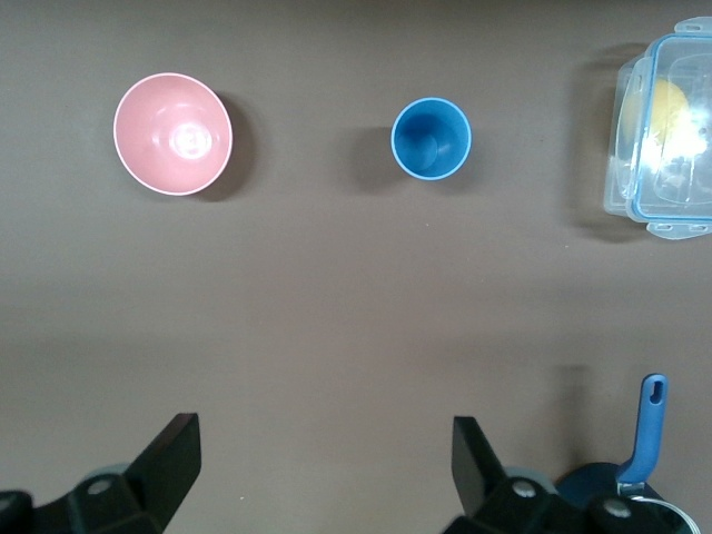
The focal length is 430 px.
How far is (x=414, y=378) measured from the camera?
600 millimetres

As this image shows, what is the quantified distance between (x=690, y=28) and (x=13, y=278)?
899mm

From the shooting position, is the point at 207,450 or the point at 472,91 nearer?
the point at 472,91

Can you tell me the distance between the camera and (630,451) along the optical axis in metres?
0.622

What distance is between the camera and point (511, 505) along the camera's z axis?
0.097m

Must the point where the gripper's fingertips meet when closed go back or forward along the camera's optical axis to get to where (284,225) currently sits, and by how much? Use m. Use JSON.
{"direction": "forward", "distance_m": 0.400}

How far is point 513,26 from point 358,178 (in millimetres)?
266

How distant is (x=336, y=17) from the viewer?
1.716 feet

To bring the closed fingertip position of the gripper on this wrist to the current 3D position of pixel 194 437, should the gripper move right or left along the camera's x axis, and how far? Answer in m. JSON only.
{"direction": "left", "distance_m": 0.045}

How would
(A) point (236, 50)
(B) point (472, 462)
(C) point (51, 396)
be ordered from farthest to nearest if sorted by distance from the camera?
(C) point (51, 396) → (A) point (236, 50) → (B) point (472, 462)

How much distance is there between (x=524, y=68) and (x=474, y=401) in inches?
17.55

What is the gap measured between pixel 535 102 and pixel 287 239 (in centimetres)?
36.2

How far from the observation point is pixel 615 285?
581 millimetres

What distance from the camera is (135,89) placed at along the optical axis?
0.479m

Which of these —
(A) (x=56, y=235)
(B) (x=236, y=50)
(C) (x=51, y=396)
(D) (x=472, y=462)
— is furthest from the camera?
(C) (x=51, y=396)

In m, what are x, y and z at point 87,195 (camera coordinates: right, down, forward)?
(-0.352, -0.095, 0.554)

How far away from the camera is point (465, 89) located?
21.20 inches

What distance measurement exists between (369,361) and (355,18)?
0.440m

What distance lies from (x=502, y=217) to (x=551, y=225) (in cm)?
6.7

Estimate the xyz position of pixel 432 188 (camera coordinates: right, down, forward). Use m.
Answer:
(0.095, -0.104, 0.558)

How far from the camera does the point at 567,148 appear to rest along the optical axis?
1.810 feet

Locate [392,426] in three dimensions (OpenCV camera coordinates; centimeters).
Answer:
(4.7, 22.5, 61.1)

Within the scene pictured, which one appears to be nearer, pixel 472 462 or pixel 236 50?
pixel 472 462

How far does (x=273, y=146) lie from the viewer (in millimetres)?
547

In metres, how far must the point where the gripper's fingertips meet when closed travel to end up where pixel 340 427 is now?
0.477

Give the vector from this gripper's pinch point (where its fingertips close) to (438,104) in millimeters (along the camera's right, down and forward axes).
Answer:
(95, -233, 286)
